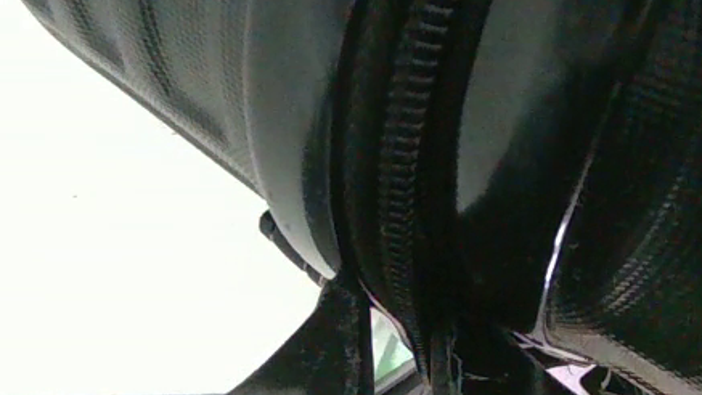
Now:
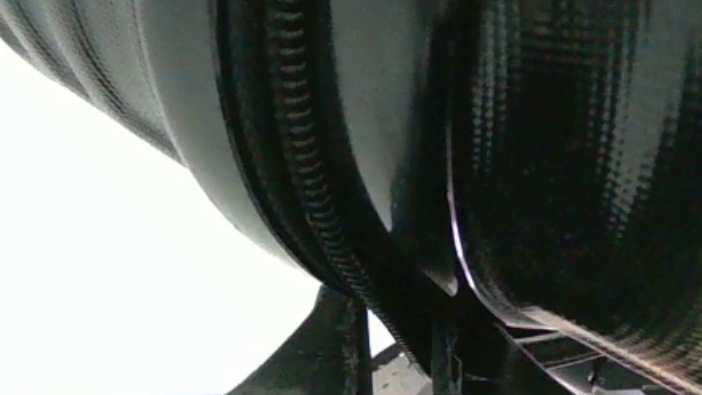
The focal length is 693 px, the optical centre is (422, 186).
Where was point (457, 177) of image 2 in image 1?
moved
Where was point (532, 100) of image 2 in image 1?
moved
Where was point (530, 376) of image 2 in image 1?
on the gripper
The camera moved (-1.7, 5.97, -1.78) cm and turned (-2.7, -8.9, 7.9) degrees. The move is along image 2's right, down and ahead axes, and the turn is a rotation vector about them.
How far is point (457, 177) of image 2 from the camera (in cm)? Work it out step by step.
Same point in image 1: it moved, so can't triangulate
Depth by eye ≈ 9.4 cm
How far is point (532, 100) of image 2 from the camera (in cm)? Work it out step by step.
Same point in image 1: it moved, so can't triangulate
Depth by eye ≈ 8.2 cm
